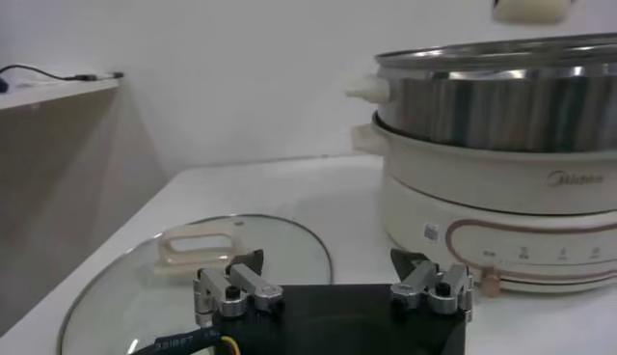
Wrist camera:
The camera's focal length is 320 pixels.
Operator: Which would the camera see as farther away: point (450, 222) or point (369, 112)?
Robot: point (369, 112)
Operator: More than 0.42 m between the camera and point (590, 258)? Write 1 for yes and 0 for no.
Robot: 0
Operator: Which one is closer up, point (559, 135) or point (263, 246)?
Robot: point (559, 135)
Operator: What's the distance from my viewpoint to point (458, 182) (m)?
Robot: approx. 0.29 m
